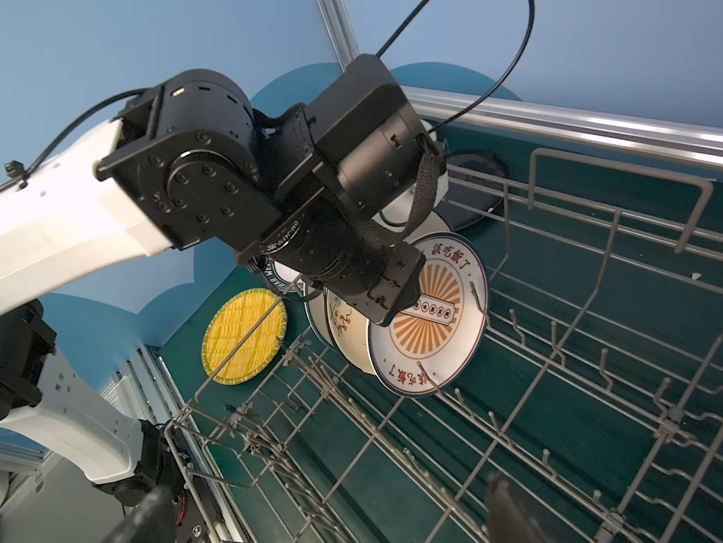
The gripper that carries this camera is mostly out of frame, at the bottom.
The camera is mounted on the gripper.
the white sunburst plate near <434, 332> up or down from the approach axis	down
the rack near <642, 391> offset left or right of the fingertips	32.9 centimetres to the right
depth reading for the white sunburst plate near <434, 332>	42.1 centimetres
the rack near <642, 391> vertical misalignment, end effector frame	15.9 centimetres down
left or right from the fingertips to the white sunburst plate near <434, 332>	right
